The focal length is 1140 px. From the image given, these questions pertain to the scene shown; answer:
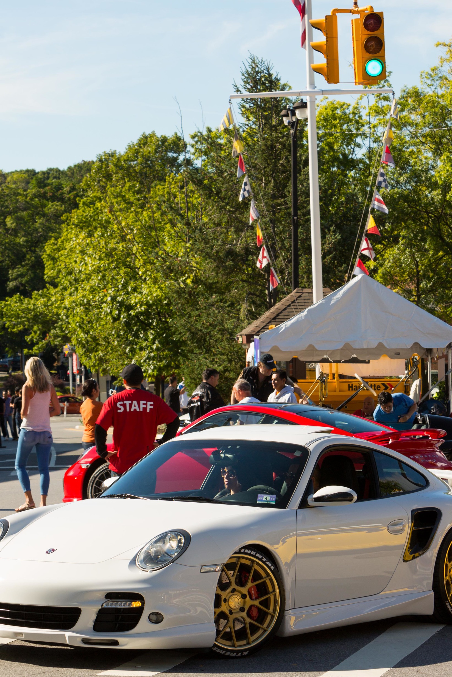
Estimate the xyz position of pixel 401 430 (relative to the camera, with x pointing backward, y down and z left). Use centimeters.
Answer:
(-1298, 105, -199)

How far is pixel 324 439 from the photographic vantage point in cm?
731

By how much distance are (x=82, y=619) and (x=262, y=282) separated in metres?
35.9

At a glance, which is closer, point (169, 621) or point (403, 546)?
point (169, 621)

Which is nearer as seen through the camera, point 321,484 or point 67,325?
point 321,484

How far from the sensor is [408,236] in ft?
151

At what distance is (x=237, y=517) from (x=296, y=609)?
65 centimetres

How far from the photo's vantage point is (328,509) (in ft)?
23.0

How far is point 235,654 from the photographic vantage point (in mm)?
6409

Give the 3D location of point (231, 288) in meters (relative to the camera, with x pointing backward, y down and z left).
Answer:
(-41.99, -1.87, -0.22)

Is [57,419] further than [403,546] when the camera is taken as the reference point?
Yes

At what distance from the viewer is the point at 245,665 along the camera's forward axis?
247 inches

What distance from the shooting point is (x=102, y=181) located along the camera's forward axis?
73.1m

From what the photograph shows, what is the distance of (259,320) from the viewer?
80.2ft

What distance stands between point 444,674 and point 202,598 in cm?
133

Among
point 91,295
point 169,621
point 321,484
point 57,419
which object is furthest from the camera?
point 57,419

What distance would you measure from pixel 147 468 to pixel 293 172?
2517 centimetres

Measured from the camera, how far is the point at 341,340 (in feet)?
56.6

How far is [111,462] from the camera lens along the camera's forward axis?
1061 cm

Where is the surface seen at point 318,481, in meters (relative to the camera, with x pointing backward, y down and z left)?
(-7.20, 0.90, -0.58)

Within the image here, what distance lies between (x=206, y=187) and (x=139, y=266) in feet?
33.4

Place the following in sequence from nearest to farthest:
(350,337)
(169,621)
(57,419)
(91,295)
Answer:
(169,621)
(350,337)
(91,295)
(57,419)

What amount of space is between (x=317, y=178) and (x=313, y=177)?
1726 millimetres
